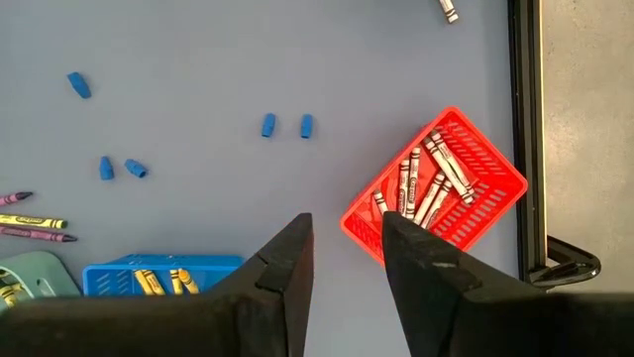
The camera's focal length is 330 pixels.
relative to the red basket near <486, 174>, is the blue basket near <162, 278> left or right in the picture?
left
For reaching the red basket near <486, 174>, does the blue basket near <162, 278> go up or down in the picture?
up
